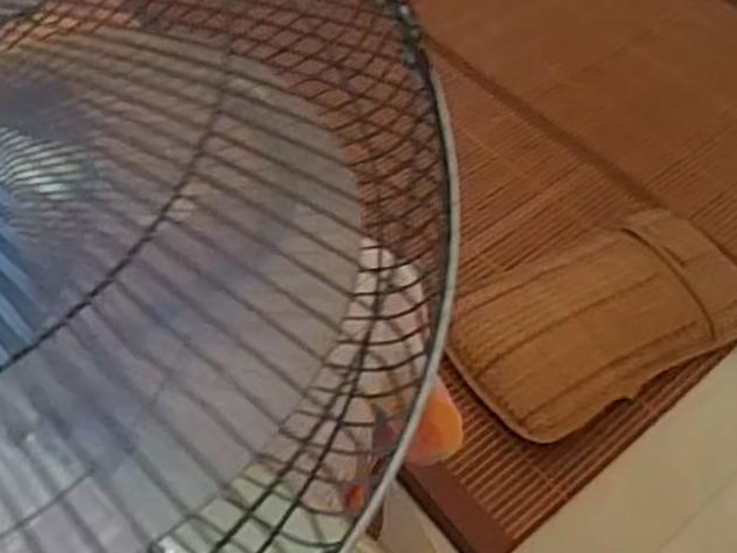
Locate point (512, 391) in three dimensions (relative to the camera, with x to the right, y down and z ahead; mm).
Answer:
(185, 147, 1040)

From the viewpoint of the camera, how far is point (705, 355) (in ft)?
3.653

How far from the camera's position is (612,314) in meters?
1.082

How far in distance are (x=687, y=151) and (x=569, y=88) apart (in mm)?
297

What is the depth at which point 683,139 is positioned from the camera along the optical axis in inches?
54.03

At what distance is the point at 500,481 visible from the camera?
1.006 meters

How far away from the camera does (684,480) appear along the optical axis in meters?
1.003

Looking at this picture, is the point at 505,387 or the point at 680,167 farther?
the point at 680,167

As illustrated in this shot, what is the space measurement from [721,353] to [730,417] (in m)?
0.103

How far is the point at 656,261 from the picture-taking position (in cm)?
113.1

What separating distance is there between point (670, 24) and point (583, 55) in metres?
0.173

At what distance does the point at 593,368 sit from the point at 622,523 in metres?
0.192

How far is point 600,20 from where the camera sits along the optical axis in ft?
5.361

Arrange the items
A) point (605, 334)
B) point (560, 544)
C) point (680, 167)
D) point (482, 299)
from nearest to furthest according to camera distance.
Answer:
point (560, 544) < point (605, 334) < point (482, 299) < point (680, 167)

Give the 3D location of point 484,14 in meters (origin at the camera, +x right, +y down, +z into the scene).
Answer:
(0.250, -0.561, 1.717)

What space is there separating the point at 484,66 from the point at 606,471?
3.104ft

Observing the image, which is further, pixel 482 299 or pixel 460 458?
pixel 482 299

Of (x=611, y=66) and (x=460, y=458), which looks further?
(x=611, y=66)

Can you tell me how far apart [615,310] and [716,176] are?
0.379 meters

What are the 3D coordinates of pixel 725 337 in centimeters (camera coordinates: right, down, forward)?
(49.9, 8.5, 112.6)

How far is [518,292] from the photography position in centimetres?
117.4

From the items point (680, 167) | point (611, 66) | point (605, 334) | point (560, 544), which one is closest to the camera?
point (560, 544)

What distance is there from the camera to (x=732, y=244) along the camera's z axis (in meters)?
1.280
